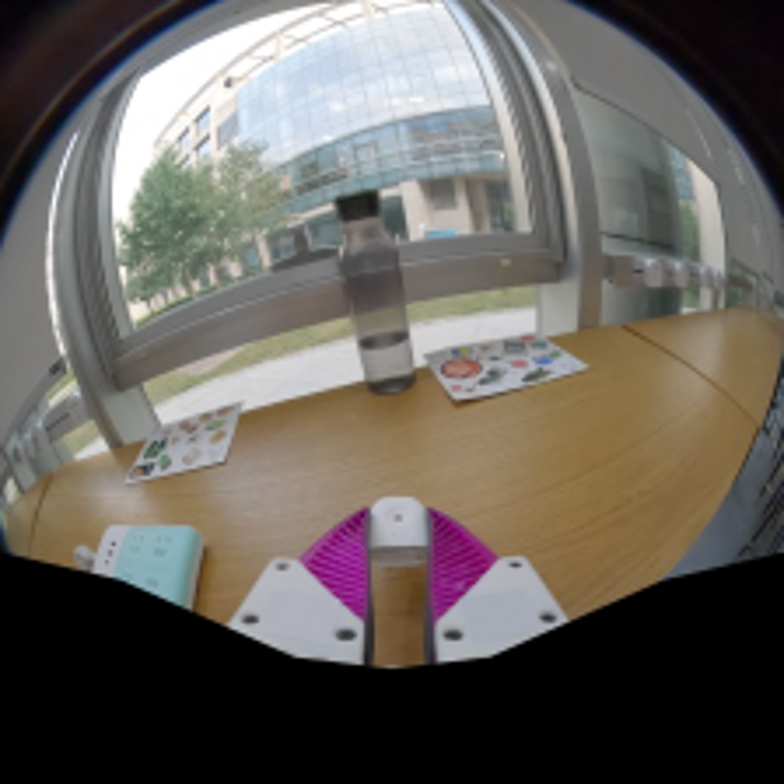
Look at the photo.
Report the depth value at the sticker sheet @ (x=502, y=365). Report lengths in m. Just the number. 0.408
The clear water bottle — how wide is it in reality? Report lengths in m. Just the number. 0.062
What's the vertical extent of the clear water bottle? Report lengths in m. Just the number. 0.237
